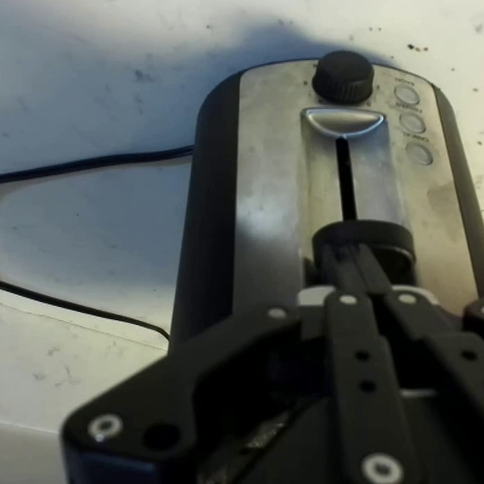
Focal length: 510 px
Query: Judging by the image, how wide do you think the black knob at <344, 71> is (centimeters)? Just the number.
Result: 2.7
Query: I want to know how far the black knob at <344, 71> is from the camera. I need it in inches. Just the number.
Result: 9.3
